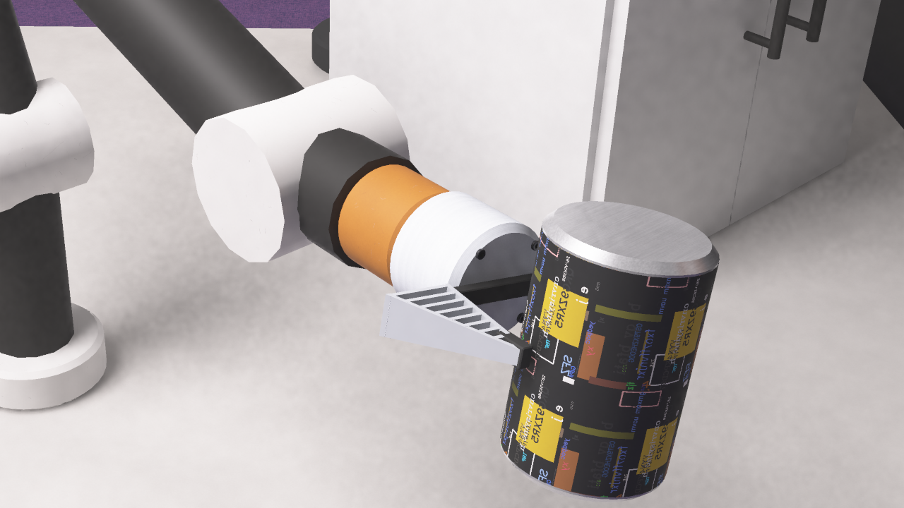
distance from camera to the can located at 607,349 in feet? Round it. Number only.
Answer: 2
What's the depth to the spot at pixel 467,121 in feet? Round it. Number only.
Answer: 4
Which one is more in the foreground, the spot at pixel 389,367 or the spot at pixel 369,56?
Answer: spot at pixel 389,367
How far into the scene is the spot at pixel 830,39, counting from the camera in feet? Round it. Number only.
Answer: 4
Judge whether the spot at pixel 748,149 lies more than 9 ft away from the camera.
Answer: no
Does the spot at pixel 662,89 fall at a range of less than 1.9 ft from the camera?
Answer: no
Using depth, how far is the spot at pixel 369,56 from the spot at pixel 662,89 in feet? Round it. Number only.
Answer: 1
